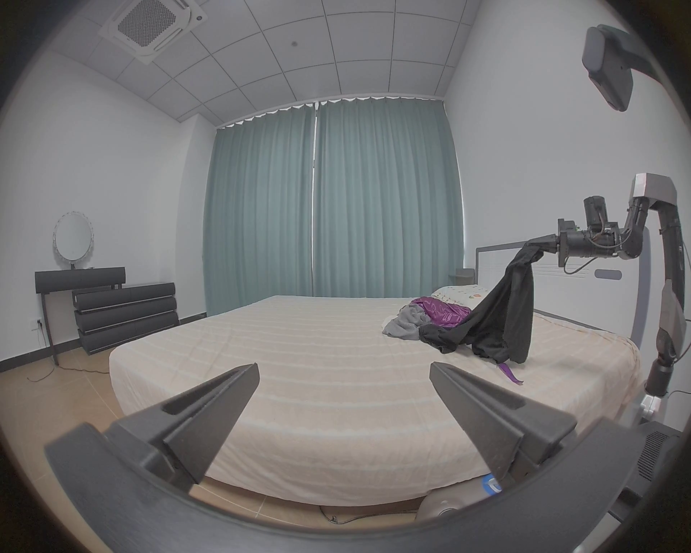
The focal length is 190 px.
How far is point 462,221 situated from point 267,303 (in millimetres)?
2125

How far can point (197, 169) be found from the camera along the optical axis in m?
1.928

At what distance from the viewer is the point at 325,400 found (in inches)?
14.49

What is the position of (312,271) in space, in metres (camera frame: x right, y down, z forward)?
(-0.357, -0.048, 2.057)

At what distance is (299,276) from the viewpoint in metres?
2.080

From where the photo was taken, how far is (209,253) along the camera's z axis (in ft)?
7.216

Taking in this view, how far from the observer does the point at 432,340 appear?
0.628m

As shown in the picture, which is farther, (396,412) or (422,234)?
(422,234)

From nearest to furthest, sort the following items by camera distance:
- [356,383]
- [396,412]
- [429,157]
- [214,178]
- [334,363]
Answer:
[396,412], [356,383], [334,363], [429,157], [214,178]

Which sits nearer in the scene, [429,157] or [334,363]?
[334,363]

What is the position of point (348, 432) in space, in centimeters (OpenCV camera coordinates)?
(0.7, 28.9, 28.4)

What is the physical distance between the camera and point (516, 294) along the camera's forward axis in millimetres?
372

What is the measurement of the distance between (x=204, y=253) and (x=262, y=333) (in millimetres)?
2230

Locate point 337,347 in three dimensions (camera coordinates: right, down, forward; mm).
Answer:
(-26, 257, 644)

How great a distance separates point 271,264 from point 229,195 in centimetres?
115.1

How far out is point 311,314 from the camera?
1.108m

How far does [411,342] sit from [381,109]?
262.4cm

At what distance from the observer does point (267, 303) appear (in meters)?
1.390

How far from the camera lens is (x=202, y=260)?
7.223 ft

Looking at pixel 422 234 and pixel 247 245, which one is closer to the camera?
pixel 422 234

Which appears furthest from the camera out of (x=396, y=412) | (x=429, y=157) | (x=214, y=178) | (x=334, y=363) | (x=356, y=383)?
(x=214, y=178)

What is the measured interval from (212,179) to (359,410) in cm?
312.0

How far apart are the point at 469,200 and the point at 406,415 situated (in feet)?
6.780
